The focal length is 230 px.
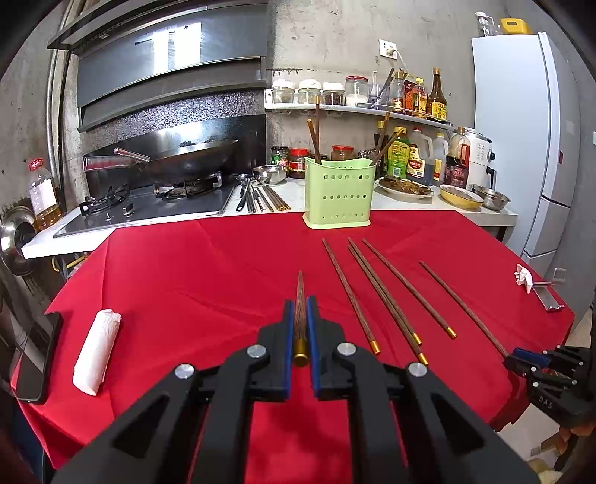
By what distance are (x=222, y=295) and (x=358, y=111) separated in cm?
76.2

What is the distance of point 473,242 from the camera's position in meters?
0.42

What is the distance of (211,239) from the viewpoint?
16.78 inches

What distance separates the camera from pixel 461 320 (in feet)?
0.78

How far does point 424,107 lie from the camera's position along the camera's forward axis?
710 mm

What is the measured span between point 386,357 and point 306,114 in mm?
885

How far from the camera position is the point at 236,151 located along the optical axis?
840 mm

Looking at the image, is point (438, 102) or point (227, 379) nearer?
point (227, 379)

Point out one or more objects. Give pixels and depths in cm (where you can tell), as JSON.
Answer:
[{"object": "brown wooden chopstick", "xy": [300, 324]}, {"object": "rolled white napkin", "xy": [96, 352]}, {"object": "dark phone", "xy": [35, 357]}, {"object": "red tablecloth", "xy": [186, 279], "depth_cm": 31.8}]

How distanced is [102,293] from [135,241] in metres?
0.18

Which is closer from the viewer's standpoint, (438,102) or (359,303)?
(359,303)

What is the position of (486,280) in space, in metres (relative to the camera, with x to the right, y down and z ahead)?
(0.337, 0.053, 0.303)

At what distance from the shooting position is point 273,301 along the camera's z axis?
28.6 cm

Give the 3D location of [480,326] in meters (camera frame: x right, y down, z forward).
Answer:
(0.247, 0.102, 0.223)

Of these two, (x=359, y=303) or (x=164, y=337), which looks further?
(x=359, y=303)

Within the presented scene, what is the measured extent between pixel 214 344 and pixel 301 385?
10.4 centimetres

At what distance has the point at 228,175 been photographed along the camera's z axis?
87.1 cm

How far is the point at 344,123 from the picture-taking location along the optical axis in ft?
2.71
